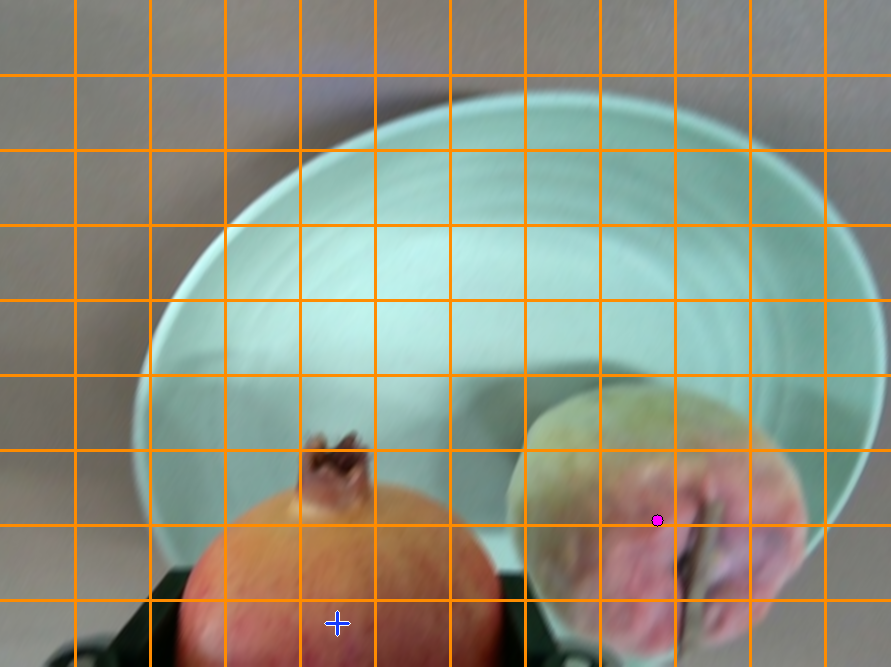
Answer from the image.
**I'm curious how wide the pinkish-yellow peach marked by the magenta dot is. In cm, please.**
7.5 cm.

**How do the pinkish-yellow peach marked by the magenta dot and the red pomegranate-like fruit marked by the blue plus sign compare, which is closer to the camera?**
The red pomegranate-like fruit.

